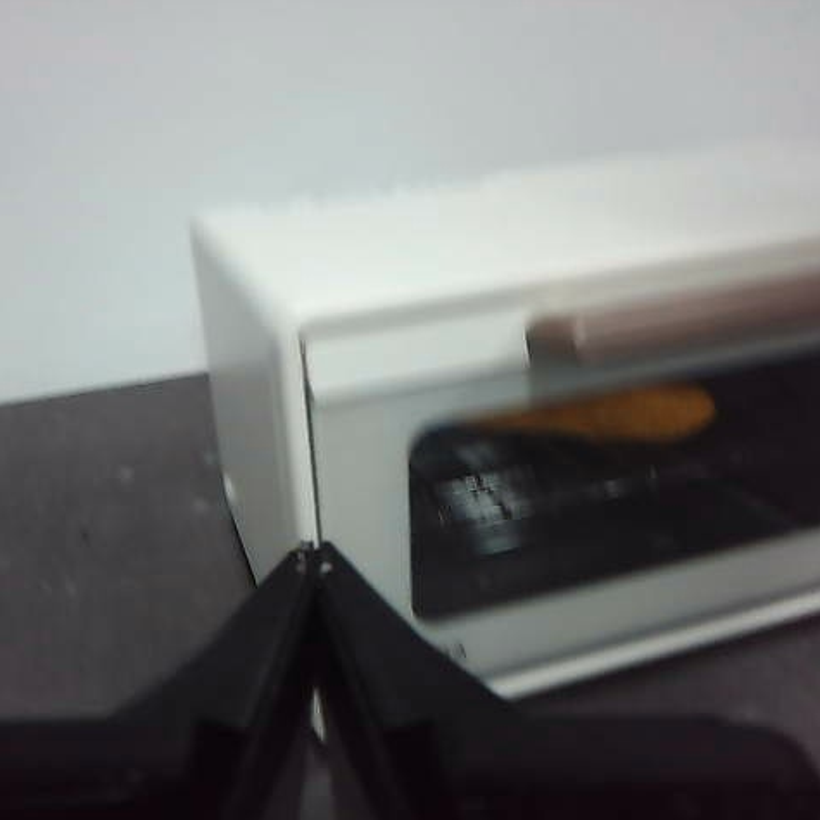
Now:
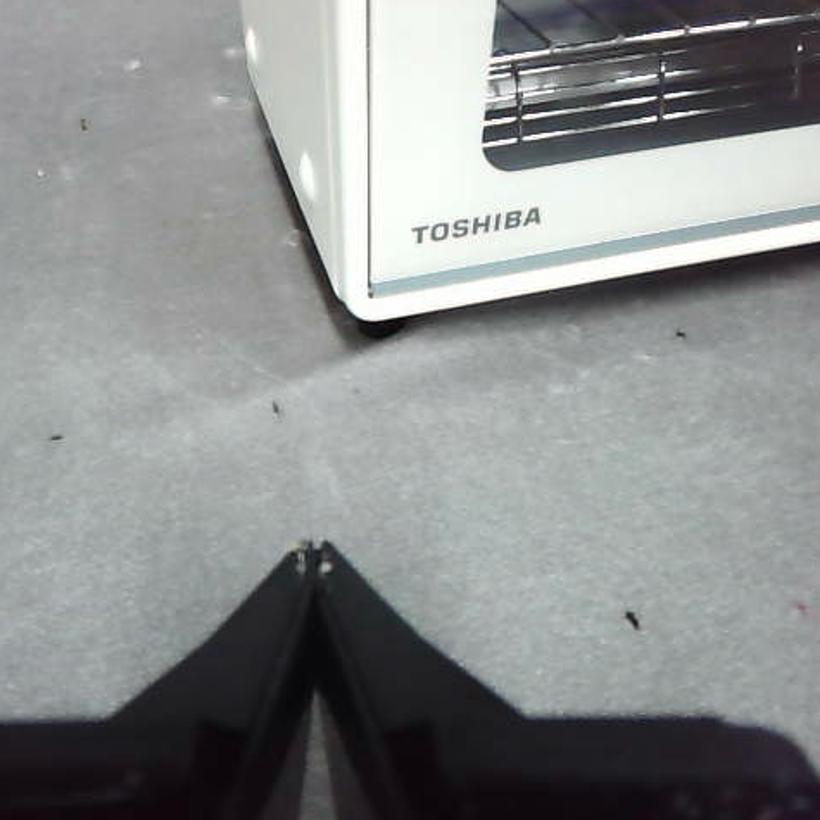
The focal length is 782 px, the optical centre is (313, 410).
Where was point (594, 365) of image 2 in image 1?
hidden
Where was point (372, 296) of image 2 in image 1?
hidden
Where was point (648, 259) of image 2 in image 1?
[556, 672]
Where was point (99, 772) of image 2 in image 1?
on the gripper
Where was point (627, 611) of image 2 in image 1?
out of view
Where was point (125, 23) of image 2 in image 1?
[117, 433]
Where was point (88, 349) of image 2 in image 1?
hidden
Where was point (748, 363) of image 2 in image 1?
hidden
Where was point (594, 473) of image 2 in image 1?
out of view
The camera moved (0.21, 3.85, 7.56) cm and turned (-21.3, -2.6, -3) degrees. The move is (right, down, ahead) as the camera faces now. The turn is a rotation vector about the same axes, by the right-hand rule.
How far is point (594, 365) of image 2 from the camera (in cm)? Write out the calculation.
Same point in image 1: hidden, so can't triangulate
Depth ≈ 27.0 cm
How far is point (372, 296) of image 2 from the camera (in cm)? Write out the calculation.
Same point in image 1: hidden, so can't triangulate
Depth ≈ 24.5 cm
